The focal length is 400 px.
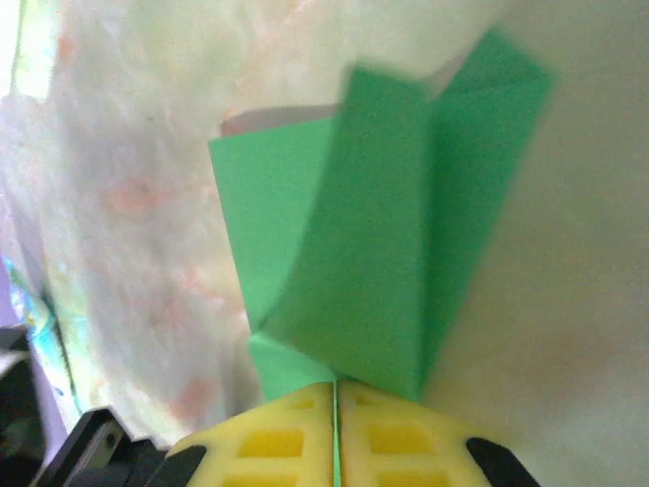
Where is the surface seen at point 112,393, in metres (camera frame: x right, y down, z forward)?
(-0.162, 0.112, 0.295)

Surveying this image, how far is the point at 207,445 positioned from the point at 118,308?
0.623 feet

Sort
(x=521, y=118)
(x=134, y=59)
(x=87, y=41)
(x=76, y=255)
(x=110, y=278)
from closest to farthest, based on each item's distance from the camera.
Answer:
1. (x=521, y=118)
2. (x=134, y=59)
3. (x=87, y=41)
4. (x=110, y=278)
5. (x=76, y=255)

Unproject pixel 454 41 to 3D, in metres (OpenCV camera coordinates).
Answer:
(0.021, -0.033, 0.064)

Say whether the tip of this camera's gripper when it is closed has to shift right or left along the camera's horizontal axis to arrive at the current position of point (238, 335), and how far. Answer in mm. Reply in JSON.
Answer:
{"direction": "left", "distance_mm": 33}

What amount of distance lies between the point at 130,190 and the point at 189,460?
0.14 metres

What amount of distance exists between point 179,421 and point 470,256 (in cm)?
19.3

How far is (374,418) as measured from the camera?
0.235 feet

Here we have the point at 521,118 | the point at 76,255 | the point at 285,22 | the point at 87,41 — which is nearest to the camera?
the point at 521,118

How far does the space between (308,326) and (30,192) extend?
29.6cm

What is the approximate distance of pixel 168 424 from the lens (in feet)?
0.73

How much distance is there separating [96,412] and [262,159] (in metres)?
0.14

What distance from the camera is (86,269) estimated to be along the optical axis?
24.6 cm

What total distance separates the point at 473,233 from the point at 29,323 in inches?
15.78

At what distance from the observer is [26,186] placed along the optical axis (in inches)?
11.57

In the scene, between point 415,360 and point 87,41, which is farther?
point 87,41

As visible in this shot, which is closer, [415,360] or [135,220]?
[415,360]

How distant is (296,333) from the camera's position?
99 mm

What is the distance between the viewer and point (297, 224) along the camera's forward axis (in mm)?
89

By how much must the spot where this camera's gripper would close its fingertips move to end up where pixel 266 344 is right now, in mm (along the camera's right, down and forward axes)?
(-19, -9, 17)

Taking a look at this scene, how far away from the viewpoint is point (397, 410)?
0.07 metres

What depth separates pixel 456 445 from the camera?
6.2cm

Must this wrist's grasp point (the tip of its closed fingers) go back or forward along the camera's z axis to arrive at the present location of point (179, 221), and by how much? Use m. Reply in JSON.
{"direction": "forward", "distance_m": 0.051}

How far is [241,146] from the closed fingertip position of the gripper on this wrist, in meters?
0.07

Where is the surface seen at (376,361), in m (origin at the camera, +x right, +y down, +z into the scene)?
(0.011, 0.025, 0.084)

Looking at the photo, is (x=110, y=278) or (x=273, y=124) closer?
(x=273, y=124)

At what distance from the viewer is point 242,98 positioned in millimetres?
103
